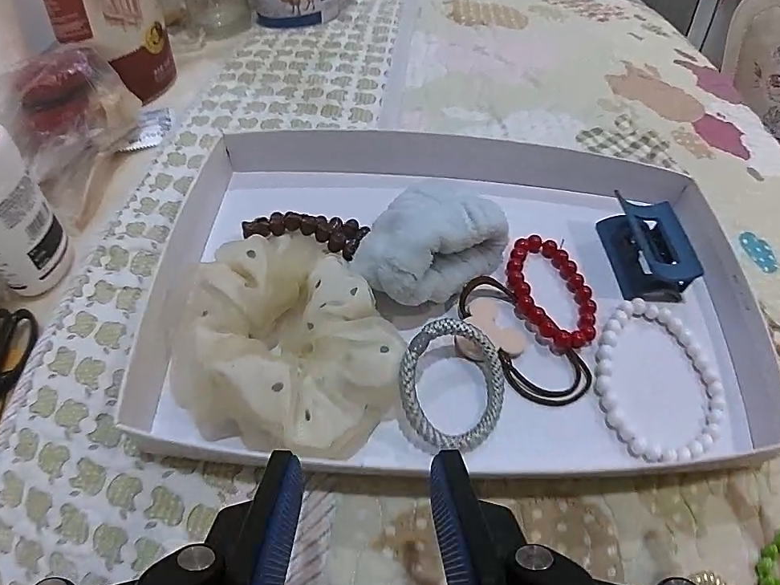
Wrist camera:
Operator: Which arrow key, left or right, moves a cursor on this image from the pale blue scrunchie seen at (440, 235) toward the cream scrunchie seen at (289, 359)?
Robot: left
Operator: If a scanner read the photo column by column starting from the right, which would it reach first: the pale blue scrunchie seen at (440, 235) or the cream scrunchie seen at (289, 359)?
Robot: the pale blue scrunchie
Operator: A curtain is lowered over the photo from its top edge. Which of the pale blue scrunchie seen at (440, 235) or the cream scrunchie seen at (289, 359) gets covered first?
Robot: the pale blue scrunchie
